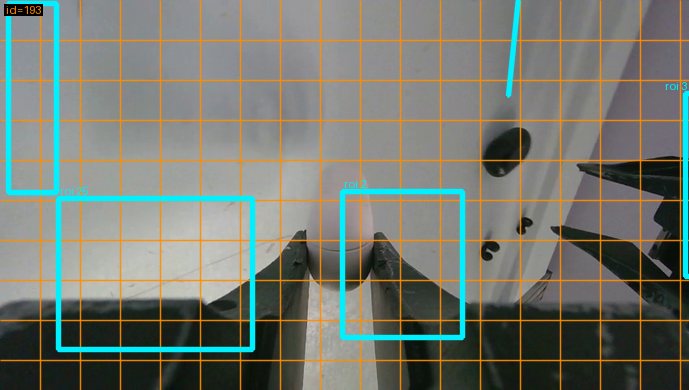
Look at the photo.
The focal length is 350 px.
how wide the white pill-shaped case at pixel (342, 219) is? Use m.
0.023 meters

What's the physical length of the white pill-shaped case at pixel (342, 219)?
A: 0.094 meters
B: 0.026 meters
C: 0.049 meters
C

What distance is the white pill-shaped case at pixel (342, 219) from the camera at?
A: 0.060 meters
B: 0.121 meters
B

